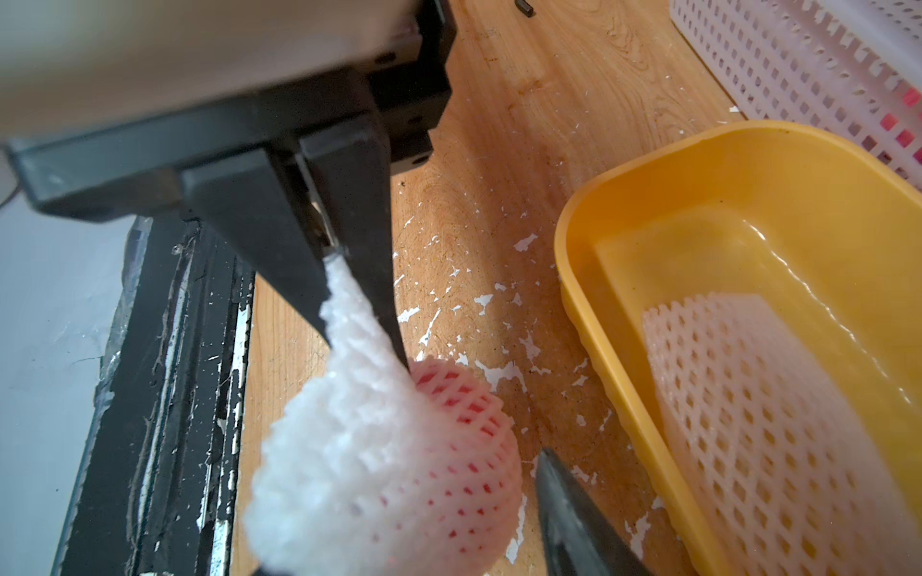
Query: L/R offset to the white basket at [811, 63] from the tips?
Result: 20.8 centimetres to the right to line up with the white basket at [811, 63].
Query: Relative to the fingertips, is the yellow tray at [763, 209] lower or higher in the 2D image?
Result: In the 2D image, the yellow tray at [763, 209] appears higher than the fingertips.
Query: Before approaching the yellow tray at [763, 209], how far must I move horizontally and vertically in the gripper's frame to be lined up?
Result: The sideways and vertical offset from the gripper's axis to the yellow tray at [763, 209] is 20.0 centimetres to the right and 3.3 centimetres up.
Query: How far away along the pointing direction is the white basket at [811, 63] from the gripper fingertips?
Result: About 15.9 centimetres along the axis.
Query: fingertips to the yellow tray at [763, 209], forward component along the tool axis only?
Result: That'd be 14.5 centimetres.
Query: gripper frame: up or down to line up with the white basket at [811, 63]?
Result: For pointing at the white basket at [811, 63], the required vertical shift in the gripper's own frame is up.
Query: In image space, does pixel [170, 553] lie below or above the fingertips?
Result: Pixel [170, 553] appears below the fingertips in the image.
